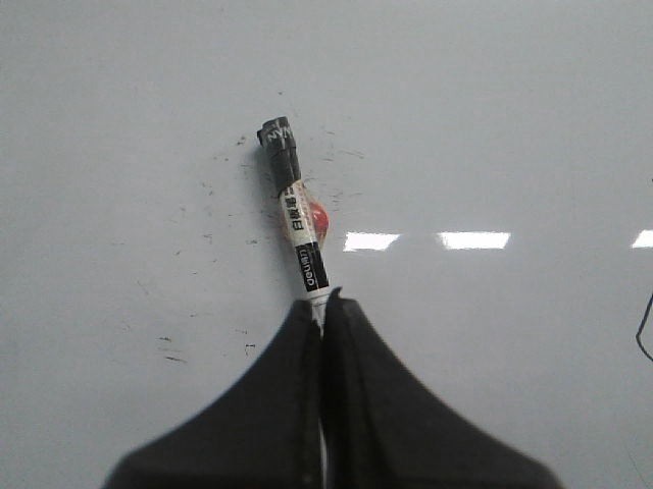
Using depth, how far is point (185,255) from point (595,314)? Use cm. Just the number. 26.6
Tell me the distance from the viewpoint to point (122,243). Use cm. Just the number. 32.0
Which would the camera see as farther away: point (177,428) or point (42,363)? point (42,363)
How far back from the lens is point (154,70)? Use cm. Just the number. 33.3
